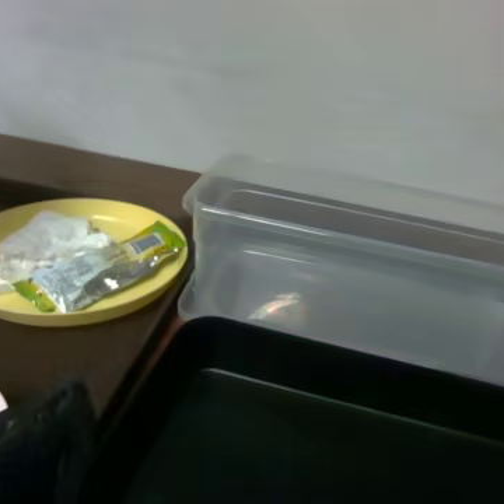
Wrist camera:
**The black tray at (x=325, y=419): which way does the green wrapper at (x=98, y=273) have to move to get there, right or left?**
Right.

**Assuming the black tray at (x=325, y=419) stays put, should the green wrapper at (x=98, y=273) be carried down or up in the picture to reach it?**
Down.

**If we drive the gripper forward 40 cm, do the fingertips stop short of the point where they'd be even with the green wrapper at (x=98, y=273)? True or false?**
False.

